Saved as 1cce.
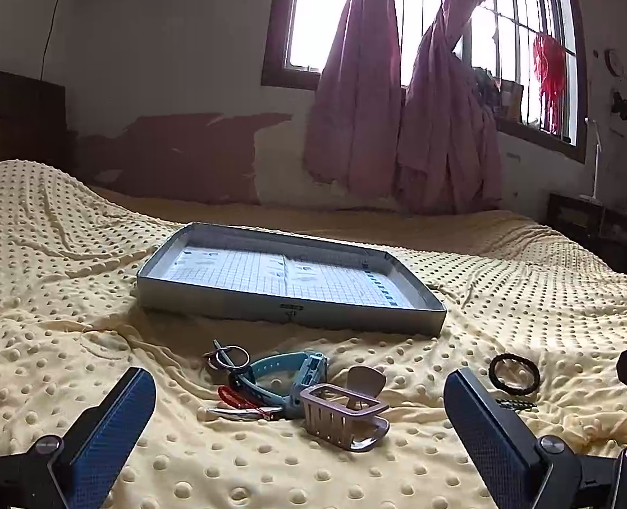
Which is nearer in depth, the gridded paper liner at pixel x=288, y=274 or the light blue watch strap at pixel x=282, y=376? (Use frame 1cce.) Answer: light blue watch strap
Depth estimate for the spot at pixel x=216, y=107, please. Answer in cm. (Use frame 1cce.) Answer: 125
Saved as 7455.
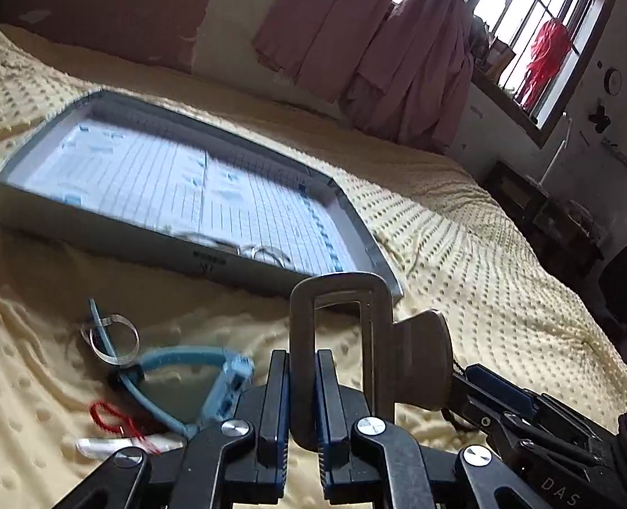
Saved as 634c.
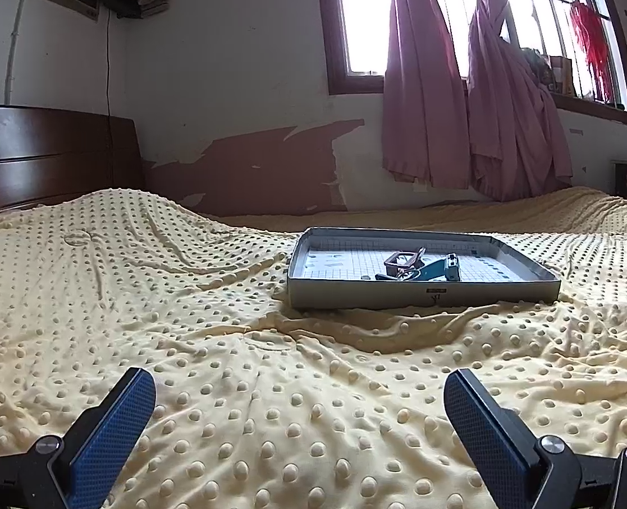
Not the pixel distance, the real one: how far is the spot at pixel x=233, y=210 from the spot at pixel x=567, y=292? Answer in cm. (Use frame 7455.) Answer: 78
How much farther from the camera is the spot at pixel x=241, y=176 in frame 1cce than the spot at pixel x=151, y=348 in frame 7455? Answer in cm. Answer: 115
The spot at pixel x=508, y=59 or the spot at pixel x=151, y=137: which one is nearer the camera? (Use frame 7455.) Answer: spot at pixel x=151, y=137
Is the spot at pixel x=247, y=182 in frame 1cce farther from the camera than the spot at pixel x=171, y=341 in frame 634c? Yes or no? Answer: yes
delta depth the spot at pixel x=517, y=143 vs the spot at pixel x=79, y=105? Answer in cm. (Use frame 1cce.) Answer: 29
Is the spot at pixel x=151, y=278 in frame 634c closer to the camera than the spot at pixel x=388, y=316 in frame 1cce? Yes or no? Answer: no
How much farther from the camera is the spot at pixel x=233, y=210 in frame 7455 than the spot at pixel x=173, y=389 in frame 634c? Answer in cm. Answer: 11
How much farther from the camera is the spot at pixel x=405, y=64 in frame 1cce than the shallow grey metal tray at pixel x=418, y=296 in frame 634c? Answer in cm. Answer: 95
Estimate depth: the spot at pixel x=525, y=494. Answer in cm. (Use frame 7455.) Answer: 5
